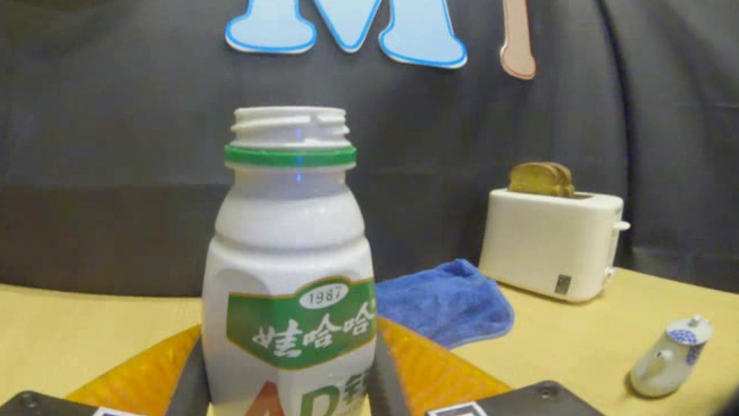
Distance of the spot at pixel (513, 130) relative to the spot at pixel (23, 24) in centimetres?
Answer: Best guess: 82.6 centimeters.
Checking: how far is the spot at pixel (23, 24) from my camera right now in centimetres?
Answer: 24.8 centimeters, roughly.
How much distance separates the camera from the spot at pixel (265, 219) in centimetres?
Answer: The spot at pixel (265, 219) sits about 8.7 centimeters away.
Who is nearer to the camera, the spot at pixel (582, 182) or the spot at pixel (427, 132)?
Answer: Closer: the spot at pixel (427, 132)
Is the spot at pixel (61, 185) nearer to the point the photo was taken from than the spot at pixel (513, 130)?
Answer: yes
